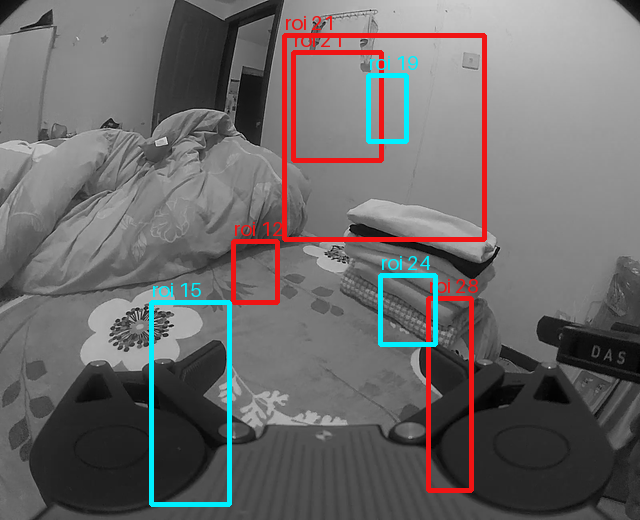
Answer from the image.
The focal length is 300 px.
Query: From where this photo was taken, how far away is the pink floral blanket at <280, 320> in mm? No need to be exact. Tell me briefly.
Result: About 551 millimetres from the camera.
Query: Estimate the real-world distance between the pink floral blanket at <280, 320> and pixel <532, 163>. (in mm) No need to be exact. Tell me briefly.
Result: Just about 1273 millimetres.
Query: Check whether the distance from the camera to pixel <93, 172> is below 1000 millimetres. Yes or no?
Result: yes
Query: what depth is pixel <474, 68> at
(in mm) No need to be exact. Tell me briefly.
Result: About 1048 millimetres.
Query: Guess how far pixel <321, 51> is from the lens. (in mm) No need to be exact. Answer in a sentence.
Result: It's roughly 1535 millimetres from the lens.
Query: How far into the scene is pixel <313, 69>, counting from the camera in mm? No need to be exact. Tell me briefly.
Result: Roughly 1621 millimetres.
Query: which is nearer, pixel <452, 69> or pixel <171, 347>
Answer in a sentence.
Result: The nearer one is pixel <171, 347>.
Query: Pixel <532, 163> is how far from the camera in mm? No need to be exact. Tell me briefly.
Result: Roughly 1031 millimetres.
